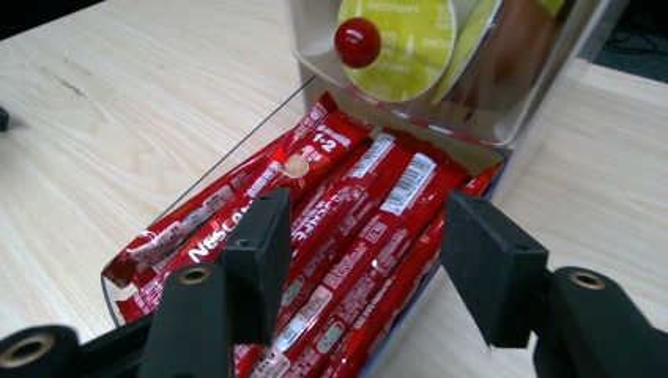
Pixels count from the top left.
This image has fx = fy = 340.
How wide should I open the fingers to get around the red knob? 16 millimeters
